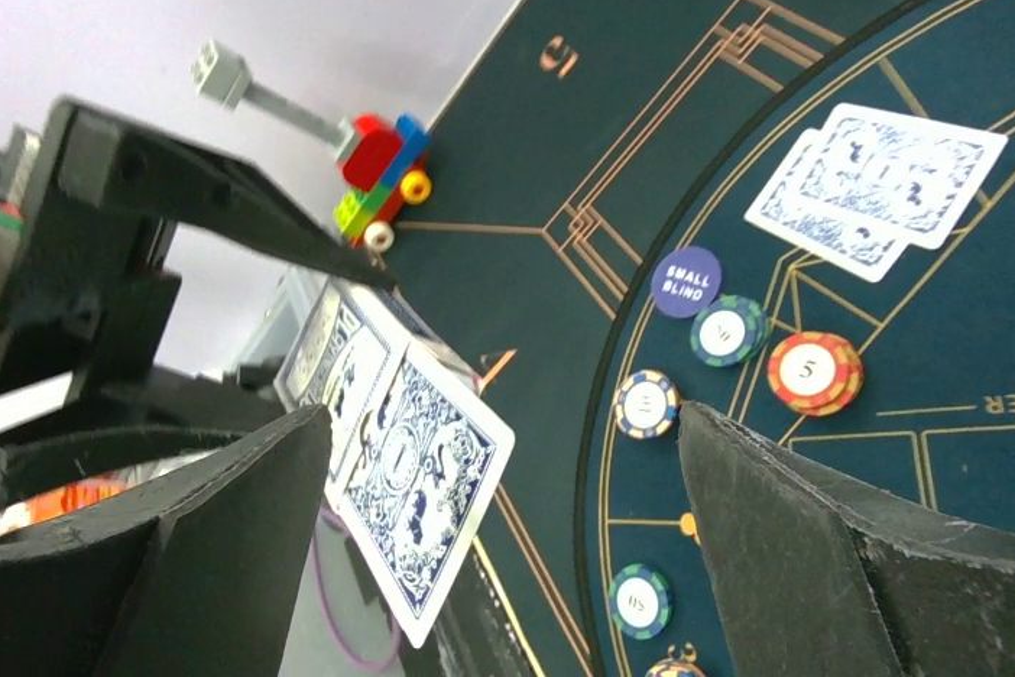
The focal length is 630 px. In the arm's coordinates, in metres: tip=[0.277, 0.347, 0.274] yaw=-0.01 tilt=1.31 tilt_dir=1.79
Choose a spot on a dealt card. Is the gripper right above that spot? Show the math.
Dealt card: pixel (901, 167)
Going straight down, the gripper lands at: (818, 536)
Offset right in the image ~ 0.084 m
Offset up in the image ~ 0.182 m
Image right, in the arm's axes = (cos(yaw), sin(yaw)) = (cos(-0.01), sin(-0.01)) = (1.000, -0.010)
Image up, in the arm's axes = (-sin(yaw), cos(yaw)) = (0.010, 1.000)
Move = offset right * image right + offset up * image up = 0.084 * (1.000, -0.010) + 0.182 * (0.010, 1.000) = (0.086, 0.181) m
New position = tip + move = (0.277, 0.347) + (0.086, 0.181) = (0.363, 0.528) m
Length of the move = sqrt(0.086**2 + 0.181**2) = 0.200 m
Lined up (within 0.02 m)? 0.200 >= 0.02, so no
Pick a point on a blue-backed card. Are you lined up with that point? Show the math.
Blue-backed card: pixel (858, 246)
Going straight down, the gripper lands at: (818, 536)
Offset right in the image ~ 0.054 m
Offset up in the image ~ 0.146 m
Image right, in the arm's axes = (cos(yaw), sin(yaw)) = (cos(-0.01), sin(-0.01)) = (1.000, -0.010)
Image up, in the arm's axes = (-sin(yaw), cos(yaw)) = (0.010, 1.000)
Move = offset right * image right + offset up * image up = 0.054 * (1.000, -0.010) + 0.146 * (0.010, 1.000) = (0.055, 0.145) m
New position = tip + move = (0.277, 0.347) + (0.055, 0.145) = (0.332, 0.492) m
Length of the move = sqrt(0.055**2 + 0.145**2) = 0.155 m
Lined up (within 0.02 m)? 0.155 >= 0.02, so no
